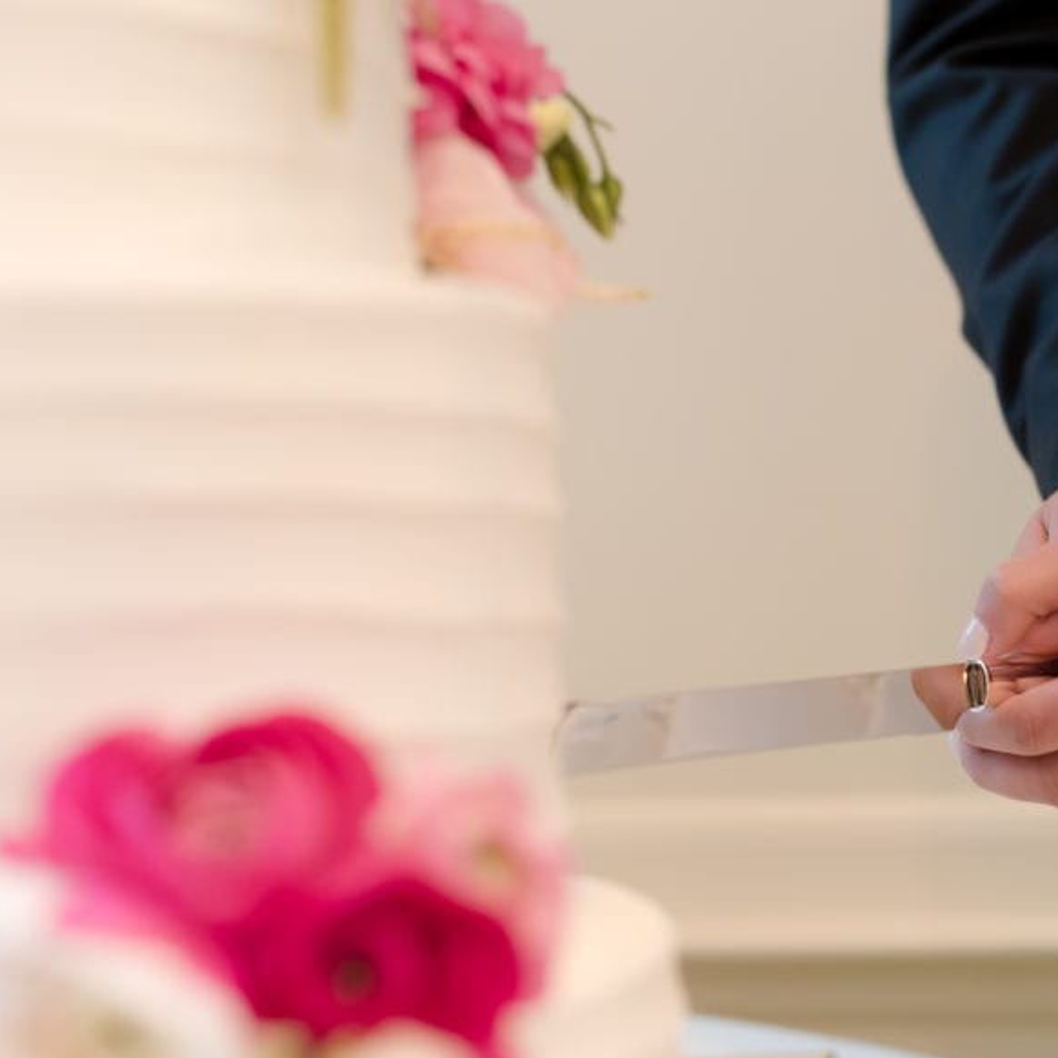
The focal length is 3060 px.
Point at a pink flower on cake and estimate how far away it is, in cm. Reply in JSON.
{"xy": [206, 811], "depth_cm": 62.3}
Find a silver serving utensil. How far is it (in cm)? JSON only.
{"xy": [797, 709], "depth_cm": 92.9}
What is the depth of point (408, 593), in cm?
70.5
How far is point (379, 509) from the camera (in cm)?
70.1
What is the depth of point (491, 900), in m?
0.622
